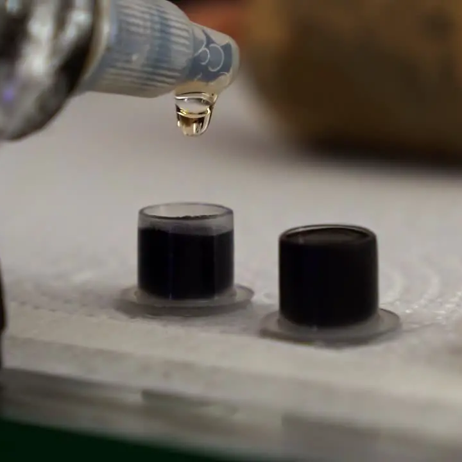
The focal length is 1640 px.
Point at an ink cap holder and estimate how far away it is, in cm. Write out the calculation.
Position in the image: (328, 289)
Endpoints: (323, 224), (333, 344)
Size in pixels = sqrt((333 - 323)^2 + (344 - 224)^2) = 120 px
Physical size: about 1.3 cm
Distance from the camera = focal length * physical size / size in pixels = 1640 * 1.3 / 120 = 17.8 cm
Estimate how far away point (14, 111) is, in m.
0.14
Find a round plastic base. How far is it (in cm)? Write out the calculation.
Position in the image: (330, 333)
Endpoints: (261, 332), (399, 327)
Size in pixels = sqrt((399 - 261)^2 + (332 - 327)^2) = 138 px
Physical size: about 1.4 cm
Distance from the camera = focal length * physical size / size in pixels = 1640 * 1.4 / 138 = 16.6 cm
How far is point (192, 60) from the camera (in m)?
0.16
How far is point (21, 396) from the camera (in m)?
0.15
